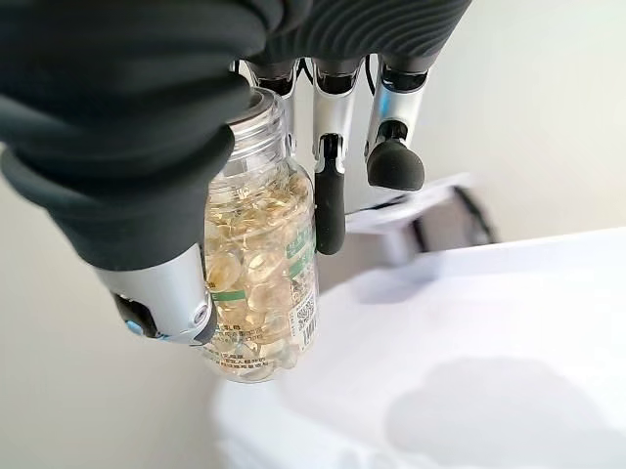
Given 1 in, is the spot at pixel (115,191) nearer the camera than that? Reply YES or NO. NO.
